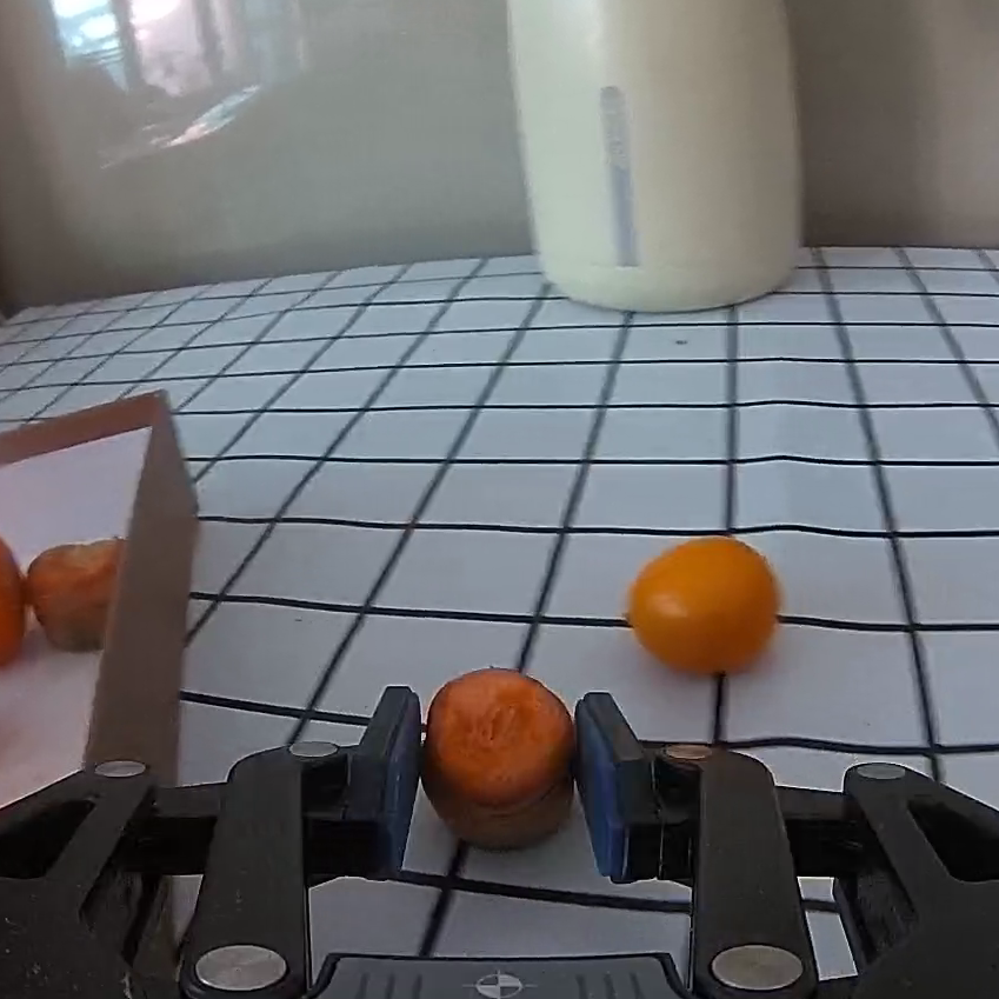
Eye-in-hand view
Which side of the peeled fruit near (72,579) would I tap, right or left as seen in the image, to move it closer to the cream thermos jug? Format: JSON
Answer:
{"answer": "left"}
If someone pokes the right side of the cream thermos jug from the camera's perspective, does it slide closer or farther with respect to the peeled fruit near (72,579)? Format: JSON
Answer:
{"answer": "closer"}
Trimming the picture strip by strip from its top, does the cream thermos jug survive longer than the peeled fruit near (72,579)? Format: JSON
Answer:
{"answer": "no"}
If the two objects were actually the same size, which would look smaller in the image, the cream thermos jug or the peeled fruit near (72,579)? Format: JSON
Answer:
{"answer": "the cream thermos jug"}
